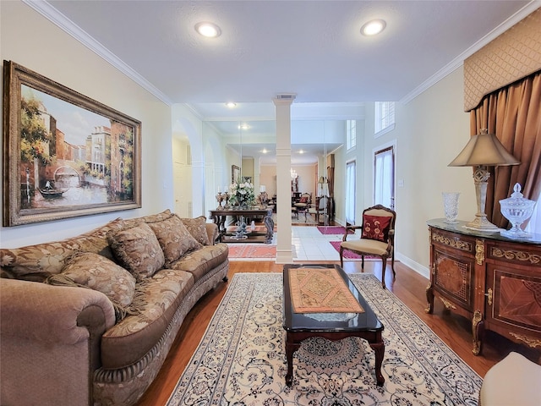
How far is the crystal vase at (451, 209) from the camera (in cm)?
237.1
